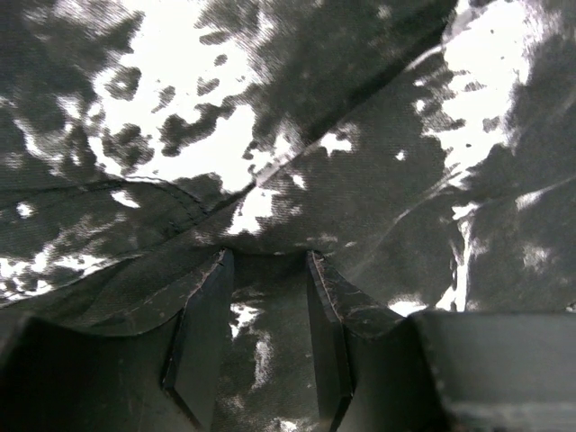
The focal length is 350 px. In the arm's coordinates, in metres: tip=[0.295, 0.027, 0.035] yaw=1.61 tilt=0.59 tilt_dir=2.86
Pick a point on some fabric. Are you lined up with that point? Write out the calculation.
Fabric: pixel (389, 137)
Spot straight below the gripper: (267, 257)
Gap right in the picture ≈ 0.047 m
Gap up in the picture ≈ 0.050 m
Picture right, in the arm's axes = (cos(yaw), sin(yaw)) = (cos(1.61), sin(1.61)) = (-0.039, 0.999)
Picture up, in the arm's axes = (-sin(yaw), cos(yaw)) = (-0.999, -0.039)
Move = gap right * picture right + gap up * picture up = 0.047 * (-0.039, 0.999) + 0.050 * (-0.999, -0.039) = (-0.052, 0.045) m
Goal = tip + move = (0.295, 0.027) + (-0.052, 0.045) = (0.243, 0.072) m
Length of the move = sqrt((-0.052)^2 + 0.045^2) = 0.069 m
Lined up (within 0.02 m)? 0.069 >= 0.02, so no
